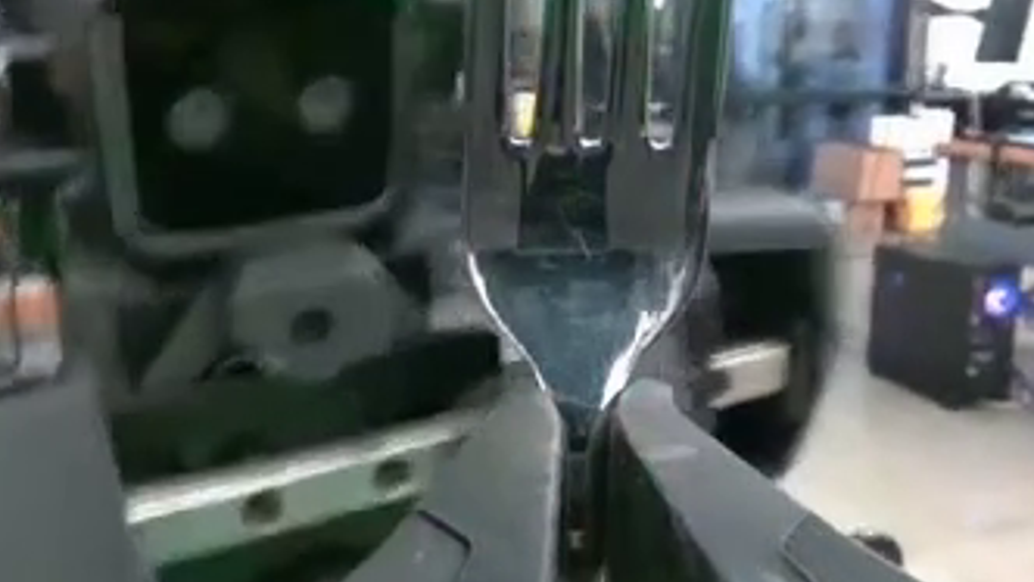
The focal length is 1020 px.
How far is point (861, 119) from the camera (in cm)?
451.9
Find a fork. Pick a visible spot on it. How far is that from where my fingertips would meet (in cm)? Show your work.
Where the fingertips would meet: at (599, 440), depth ~ 10.9 cm
Fork: at (583, 194), depth ~ 11.1 cm
Ahead = object depth - fingertip depth = 11.1 - 10.9 = 0.2 cm
Right of the fingertips ~ -0.1 cm
Down from the fingertips ~ -2.6 cm
Straight-line distance = sqrt(ahead**2 + right**2 + down**2) = sqrt(0.2**2 + (-0.1)**2 + (-2.6)**2) = 2.6 cm
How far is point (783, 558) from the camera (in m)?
0.068
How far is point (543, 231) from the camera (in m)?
0.111
